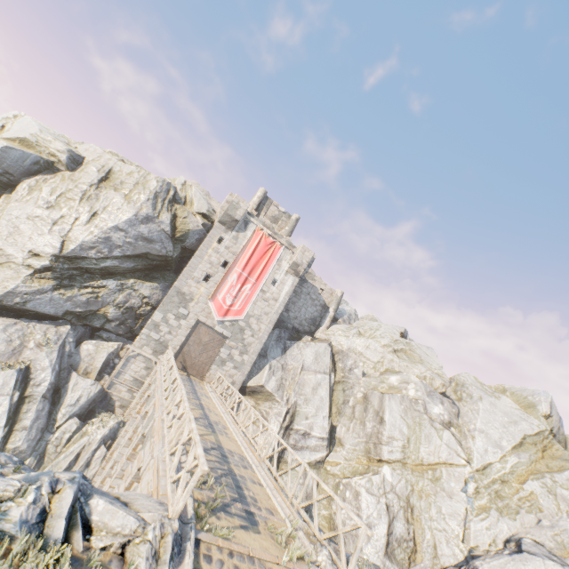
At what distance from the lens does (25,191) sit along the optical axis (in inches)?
822

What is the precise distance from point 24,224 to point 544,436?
39.9 meters

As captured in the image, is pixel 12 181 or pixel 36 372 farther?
pixel 12 181

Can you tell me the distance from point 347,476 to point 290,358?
1027 centimetres

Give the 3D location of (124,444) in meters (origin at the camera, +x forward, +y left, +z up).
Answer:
(14.77, 8.33, -8.33)

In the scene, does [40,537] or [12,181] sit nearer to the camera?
[40,537]

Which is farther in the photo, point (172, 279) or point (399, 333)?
point (399, 333)

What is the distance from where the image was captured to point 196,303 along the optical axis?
23.0m

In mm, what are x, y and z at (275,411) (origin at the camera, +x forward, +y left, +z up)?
(23812, 781, -10604)

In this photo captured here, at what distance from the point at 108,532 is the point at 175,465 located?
208 centimetres

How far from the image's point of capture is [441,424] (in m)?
21.8

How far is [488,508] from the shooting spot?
17.2 m

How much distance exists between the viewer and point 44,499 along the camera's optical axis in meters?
4.05

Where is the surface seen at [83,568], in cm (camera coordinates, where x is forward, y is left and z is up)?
(373, 264, -372)

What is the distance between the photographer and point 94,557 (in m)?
3.81

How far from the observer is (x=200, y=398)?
16406mm

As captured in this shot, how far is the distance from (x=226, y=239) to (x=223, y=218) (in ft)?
5.93

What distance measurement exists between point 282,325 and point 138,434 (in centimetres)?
1766

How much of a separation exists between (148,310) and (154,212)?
7.89 metres

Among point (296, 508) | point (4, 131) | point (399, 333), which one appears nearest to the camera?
point (296, 508)

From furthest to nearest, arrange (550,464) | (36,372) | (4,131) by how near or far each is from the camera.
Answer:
(4,131) > (550,464) > (36,372)

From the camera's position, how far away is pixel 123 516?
15.0 ft

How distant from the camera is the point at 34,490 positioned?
402 centimetres
